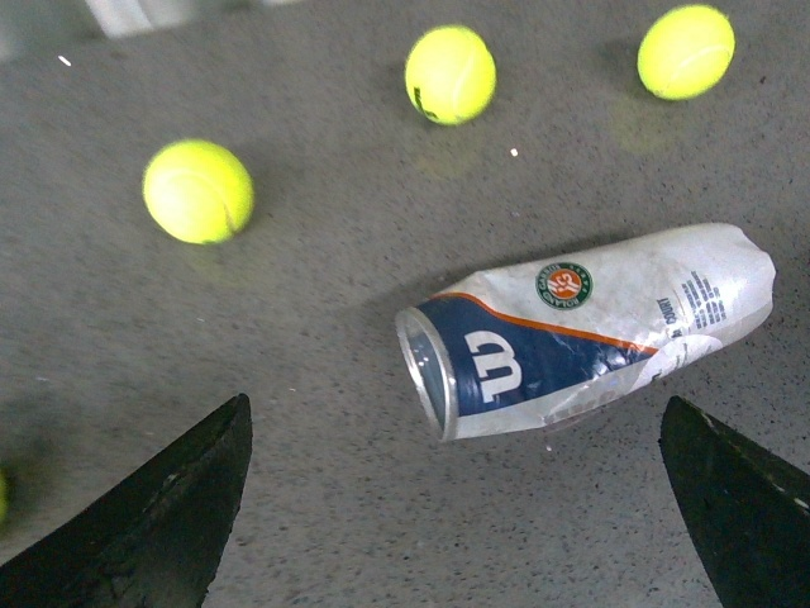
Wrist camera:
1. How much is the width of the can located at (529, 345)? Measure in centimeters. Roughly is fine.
8 cm.
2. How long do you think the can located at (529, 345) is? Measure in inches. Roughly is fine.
8 in.
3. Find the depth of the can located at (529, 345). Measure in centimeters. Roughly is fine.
25 cm.
